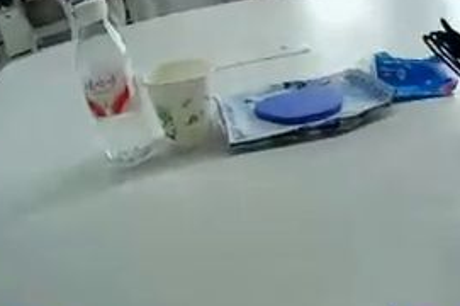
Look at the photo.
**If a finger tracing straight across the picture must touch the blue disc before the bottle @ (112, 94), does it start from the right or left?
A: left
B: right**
B: right

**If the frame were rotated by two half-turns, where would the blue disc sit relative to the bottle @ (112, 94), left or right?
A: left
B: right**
B: right

